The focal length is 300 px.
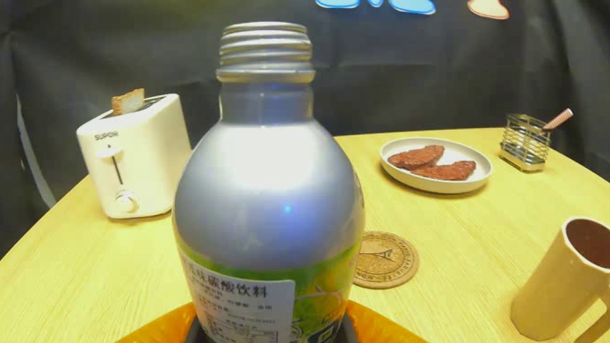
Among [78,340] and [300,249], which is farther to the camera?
[78,340]

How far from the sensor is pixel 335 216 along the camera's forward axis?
7.7 centimetres

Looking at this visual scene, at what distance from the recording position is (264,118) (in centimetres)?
7.9

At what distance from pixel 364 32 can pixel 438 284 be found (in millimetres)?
654

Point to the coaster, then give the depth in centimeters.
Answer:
(384, 259), 28.2 centimeters

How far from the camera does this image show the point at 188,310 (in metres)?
0.12

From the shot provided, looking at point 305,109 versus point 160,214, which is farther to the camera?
point 160,214

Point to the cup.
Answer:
[568,279]

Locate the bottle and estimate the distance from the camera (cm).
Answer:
[269, 210], 7.1 cm

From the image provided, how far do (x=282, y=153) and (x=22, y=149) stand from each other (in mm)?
953

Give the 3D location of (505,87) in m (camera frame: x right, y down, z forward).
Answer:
(0.658, -0.317, 0.768)

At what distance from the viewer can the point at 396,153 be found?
538 millimetres

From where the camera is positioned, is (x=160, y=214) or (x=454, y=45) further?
(x=454, y=45)

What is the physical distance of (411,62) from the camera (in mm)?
699

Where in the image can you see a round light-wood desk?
(65,292)

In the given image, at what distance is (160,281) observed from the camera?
0.858ft

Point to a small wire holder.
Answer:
[525, 141]

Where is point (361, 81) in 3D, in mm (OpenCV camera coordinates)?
(143, -257, 700)

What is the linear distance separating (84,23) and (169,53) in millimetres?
272

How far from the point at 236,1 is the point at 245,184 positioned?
688 millimetres

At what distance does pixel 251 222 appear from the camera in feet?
0.23

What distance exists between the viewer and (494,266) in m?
0.26

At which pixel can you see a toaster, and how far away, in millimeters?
(135, 156), 327 millimeters
